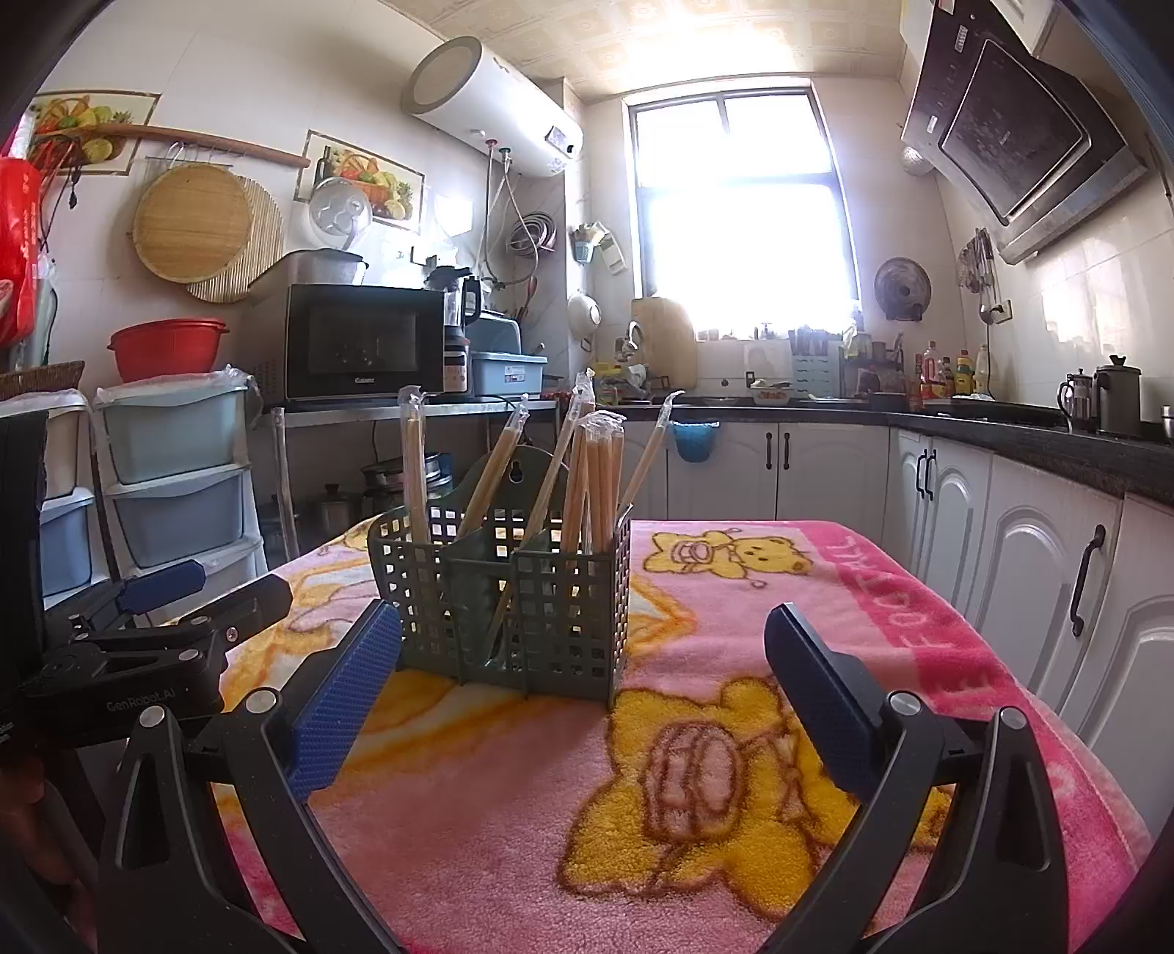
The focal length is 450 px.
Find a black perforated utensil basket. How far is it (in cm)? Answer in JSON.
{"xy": [564, 630], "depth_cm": 26.7}
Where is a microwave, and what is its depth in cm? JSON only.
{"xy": [312, 343], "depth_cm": 80.4}
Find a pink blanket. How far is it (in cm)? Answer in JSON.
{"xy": [495, 820], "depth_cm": 17.2}
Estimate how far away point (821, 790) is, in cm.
16.8
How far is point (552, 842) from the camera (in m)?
0.159
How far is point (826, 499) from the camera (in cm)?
140.4
